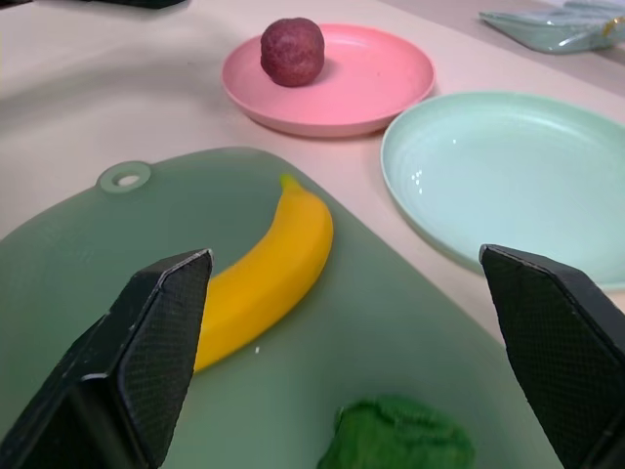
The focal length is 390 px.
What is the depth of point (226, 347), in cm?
16.7
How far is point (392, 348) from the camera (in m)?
0.186
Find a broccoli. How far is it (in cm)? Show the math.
Location: (396, 433)
Edges: (334, 431), (466, 431)
Size in the image = 466 - 334 = 132 px
Actual size ≈ 4.3 cm
Distance = focal length · actual size / size in the image = 390 · 4.3 / 132 = 12.7 cm
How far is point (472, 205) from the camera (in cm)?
25.1
